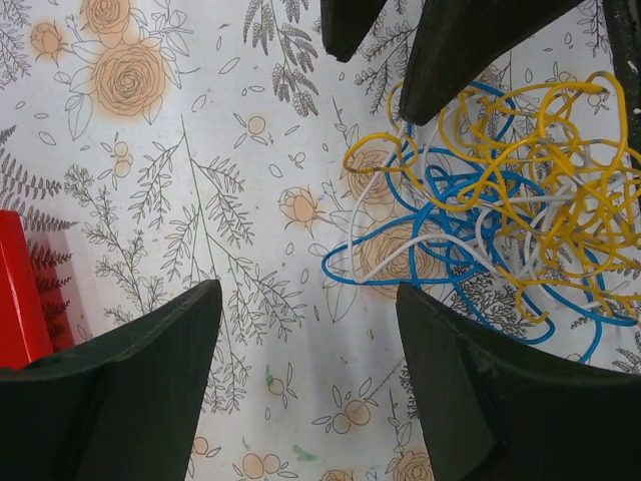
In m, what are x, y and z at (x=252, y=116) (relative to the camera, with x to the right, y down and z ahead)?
(-0.030, -0.065, 0.200)

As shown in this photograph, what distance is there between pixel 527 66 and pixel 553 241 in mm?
82

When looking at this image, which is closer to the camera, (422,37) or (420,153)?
(422,37)

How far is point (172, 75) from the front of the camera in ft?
0.676

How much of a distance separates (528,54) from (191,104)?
0.546 ft

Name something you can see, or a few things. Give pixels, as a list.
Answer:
- cables (501,220)

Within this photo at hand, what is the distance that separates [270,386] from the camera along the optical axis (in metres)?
0.197

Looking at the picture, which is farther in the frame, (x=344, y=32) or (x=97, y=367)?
(x=344, y=32)

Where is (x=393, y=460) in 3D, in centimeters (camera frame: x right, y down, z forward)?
(3.9, 10.4, 18.8)

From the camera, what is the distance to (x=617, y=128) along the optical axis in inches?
6.92

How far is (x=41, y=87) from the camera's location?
21.7 cm

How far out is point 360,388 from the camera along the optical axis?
191mm

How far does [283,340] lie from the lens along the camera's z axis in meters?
0.196

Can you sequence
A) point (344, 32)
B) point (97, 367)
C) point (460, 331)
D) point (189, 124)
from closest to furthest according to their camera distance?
point (97, 367), point (460, 331), point (344, 32), point (189, 124)

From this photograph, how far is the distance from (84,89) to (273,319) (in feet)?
0.534

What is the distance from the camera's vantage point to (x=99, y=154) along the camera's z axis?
212mm

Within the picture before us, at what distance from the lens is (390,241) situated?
0.189 metres

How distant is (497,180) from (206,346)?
0.447 ft
